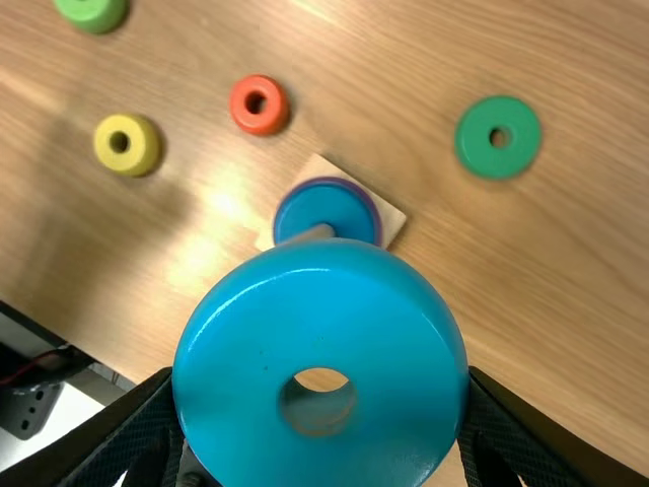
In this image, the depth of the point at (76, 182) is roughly 13.0 in.
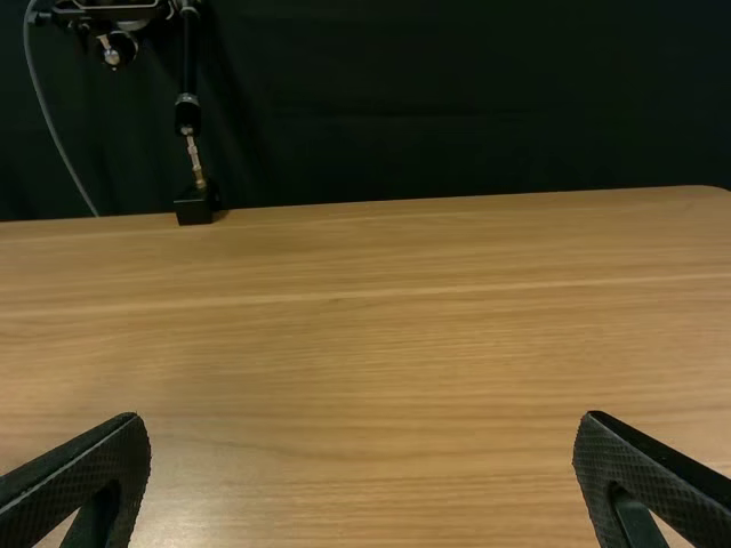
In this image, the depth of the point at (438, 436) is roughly 10.9 in.
